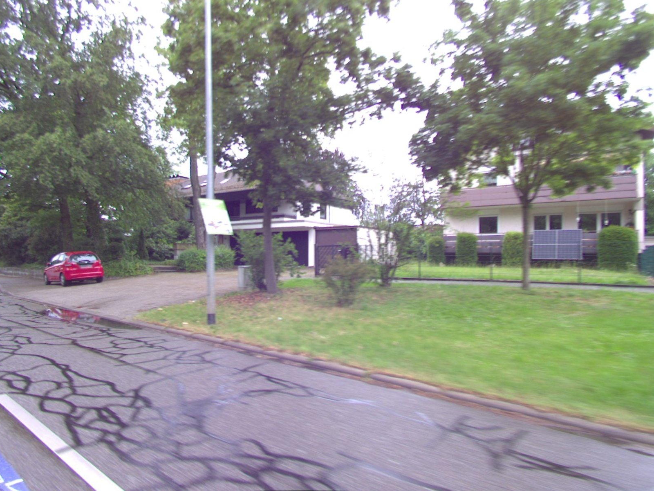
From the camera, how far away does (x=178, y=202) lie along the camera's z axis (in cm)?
2218

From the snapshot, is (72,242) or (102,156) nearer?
(102,156)

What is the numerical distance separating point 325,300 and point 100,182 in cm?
1355

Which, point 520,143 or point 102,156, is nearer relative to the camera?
point 520,143

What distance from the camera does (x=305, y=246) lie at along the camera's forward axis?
25.0m

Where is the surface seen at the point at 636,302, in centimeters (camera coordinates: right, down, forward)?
(681, 121, 942)

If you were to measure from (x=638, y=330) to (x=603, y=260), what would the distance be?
804 inches

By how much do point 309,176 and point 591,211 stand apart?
70.2 ft

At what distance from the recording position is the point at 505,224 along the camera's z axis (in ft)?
85.1

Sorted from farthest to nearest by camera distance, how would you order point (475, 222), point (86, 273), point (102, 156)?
1. point (475, 222)
2. point (102, 156)
3. point (86, 273)

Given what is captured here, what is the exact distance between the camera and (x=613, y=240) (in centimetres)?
2111

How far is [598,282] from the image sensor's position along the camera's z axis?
12698 millimetres

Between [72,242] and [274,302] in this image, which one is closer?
[274,302]

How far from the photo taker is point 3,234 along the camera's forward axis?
2764 cm

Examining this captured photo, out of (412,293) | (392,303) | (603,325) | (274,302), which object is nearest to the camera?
(603,325)

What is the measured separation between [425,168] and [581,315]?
5.54 m

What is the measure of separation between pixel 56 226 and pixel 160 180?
11203mm

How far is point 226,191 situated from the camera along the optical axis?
3500 cm

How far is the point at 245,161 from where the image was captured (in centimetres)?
1066

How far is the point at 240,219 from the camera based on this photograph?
111 feet

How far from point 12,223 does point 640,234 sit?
40.1 m

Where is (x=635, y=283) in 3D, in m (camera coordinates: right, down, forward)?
(9.42, 1.14, 13.06)

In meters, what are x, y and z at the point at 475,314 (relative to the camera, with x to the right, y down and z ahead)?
(3.04, 1.38, 8.57)
